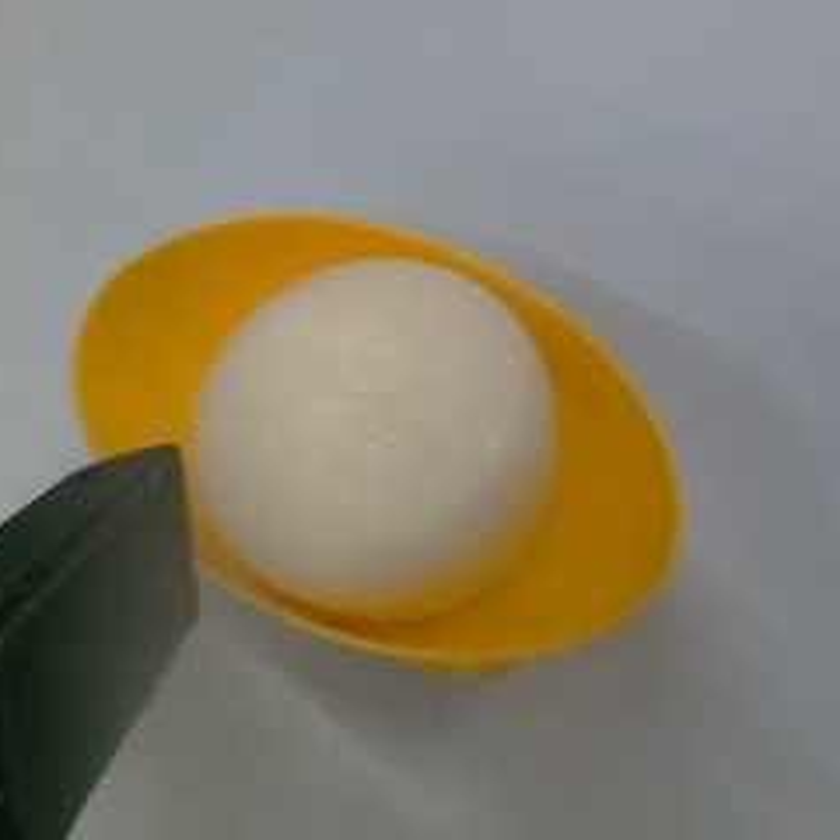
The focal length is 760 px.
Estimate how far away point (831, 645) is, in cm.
16.3
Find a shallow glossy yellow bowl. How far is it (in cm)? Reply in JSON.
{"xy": [166, 313], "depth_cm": 16.5}
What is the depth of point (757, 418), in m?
0.19
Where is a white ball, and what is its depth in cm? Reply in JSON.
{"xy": [376, 404], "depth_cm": 13.2}
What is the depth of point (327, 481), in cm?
13.0
